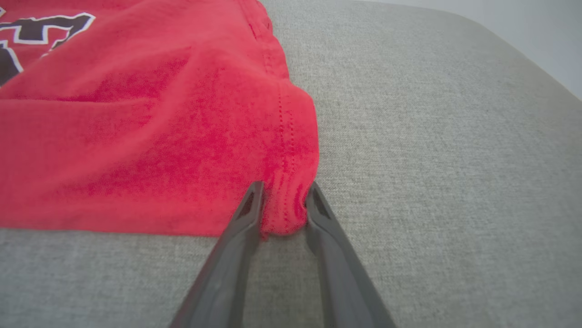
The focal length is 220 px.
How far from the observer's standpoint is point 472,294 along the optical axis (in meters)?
0.086

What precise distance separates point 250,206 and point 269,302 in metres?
0.038

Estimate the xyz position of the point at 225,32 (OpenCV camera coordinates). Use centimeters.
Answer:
(-4.6, -10.1, 14.9)

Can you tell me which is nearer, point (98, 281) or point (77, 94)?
point (98, 281)

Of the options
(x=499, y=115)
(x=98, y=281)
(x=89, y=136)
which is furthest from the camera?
(x=499, y=115)

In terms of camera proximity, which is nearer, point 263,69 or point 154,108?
point 154,108

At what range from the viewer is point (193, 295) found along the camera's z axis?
2.37 inches

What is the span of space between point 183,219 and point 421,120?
142 mm

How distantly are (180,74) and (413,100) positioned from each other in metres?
0.144

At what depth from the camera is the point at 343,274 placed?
0.219 ft

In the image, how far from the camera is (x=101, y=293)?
0.253 ft

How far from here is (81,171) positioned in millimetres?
101

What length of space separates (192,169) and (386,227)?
0.094 metres

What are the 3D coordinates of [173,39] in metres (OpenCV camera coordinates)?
(-0.080, -0.095, 0.145)

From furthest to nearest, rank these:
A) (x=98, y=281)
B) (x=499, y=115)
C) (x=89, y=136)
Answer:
1. (x=499, y=115)
2. (x=89, y=136)
3. (x=98, y=281)

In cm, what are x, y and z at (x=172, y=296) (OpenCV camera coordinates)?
(-4.4, 4.2, 7.9)

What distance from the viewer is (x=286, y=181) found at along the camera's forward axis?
10.9cm

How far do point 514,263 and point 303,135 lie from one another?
0.111 metres

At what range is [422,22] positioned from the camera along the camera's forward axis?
219 millimetres

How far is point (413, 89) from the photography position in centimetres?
15.0

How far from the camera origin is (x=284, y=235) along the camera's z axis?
0.098 meters

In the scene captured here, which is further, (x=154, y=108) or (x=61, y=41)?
(x=61, y=41)

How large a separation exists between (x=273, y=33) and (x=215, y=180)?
0.144 m
